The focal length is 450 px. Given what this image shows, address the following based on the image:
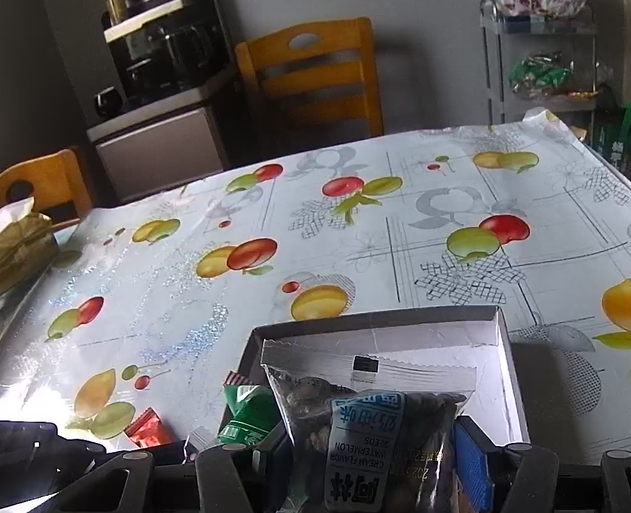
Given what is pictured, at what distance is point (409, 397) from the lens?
122 mm

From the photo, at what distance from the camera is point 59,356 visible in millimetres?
470

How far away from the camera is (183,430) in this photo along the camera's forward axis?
340 millimetres

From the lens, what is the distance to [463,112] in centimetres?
147.5

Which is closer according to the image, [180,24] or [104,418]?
[104,418]

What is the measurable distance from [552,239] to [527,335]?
13.7 centimetres

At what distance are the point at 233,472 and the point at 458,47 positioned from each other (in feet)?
5.077

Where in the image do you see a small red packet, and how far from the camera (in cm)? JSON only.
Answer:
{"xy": [148, 428], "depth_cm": 33.7}

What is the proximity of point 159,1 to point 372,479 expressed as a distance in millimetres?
1532

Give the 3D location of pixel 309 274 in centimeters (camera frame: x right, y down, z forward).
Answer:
(-0.6, 1.8, 46.3)

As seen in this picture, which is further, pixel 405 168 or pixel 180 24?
pixel 180 24

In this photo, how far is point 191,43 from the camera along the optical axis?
1.275 meters

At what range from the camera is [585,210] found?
0.426m

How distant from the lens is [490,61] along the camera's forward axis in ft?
4.280

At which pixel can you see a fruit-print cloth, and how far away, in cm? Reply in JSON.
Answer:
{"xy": [430, 216], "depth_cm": 49.1}

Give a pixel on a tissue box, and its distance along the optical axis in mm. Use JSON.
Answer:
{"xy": [13, 250], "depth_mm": 624}

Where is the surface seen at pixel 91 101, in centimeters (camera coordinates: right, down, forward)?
(-88.2, -61.8, 154.2)

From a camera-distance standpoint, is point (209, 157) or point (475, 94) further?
point (475, 94)

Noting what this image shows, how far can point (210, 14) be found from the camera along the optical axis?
51.18 inches

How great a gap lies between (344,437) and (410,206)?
430 millimetres
